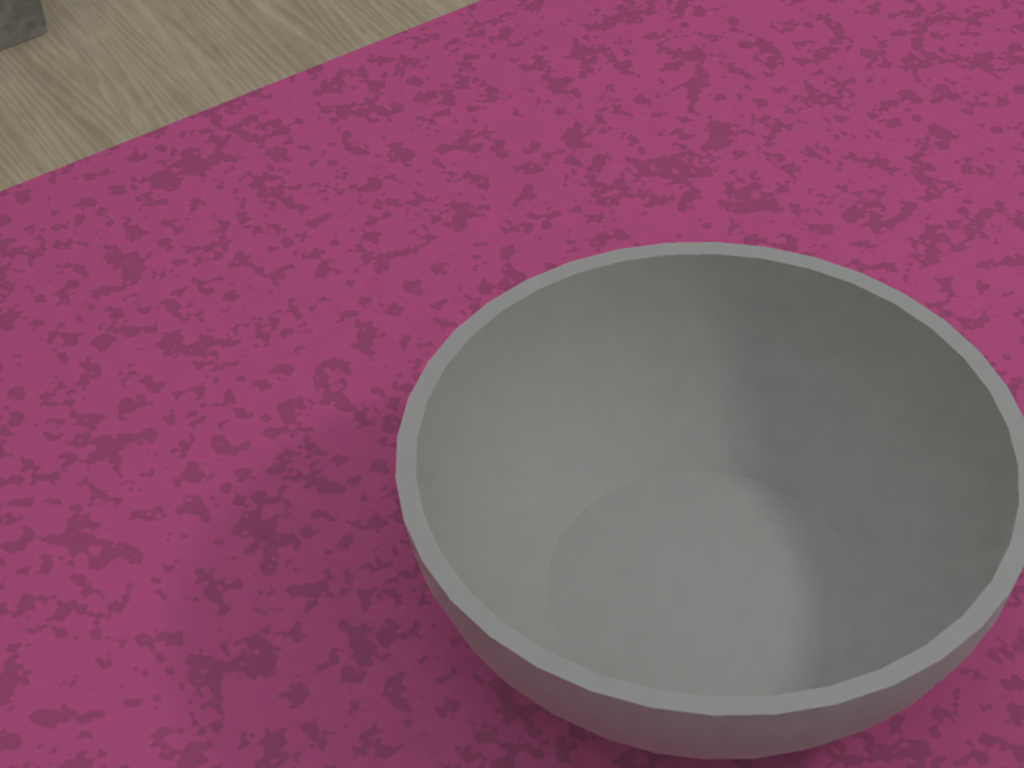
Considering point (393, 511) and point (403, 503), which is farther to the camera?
point (393, 511)

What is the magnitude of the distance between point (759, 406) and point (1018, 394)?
51 millimetres

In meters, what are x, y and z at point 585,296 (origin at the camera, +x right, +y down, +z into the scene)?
(0.012, -0.014, 0.322)

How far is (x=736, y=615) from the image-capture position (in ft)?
1.012

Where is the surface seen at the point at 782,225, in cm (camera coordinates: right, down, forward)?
(5.3, -3.1, 38.1)

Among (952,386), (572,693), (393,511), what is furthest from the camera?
(393,511)

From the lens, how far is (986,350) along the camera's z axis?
35.6 centimetres

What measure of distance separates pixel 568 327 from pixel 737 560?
1.85 inches

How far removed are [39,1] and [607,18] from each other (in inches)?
59.29

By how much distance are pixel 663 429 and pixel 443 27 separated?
0.137 m

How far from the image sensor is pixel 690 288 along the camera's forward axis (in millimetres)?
325

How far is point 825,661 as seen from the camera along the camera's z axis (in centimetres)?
30.2

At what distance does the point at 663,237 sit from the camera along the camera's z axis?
0.379m

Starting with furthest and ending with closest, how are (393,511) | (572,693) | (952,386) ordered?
1. (393,511)
2. (952,386)
3. (572,693)

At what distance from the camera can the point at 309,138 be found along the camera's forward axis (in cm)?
40.3

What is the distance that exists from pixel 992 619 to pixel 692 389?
0.077 m

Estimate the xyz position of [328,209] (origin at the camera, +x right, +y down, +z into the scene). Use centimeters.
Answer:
(-3.6, -3.4, 38.6)

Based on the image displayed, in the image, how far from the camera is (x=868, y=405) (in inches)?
12.65

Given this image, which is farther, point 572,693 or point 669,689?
point 669,689

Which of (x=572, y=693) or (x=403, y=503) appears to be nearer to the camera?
(x=572, y=693)

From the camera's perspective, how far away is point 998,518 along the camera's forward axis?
29.2 centimetres

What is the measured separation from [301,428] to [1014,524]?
12.7 centimetres

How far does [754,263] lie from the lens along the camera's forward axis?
32.1 centimetres
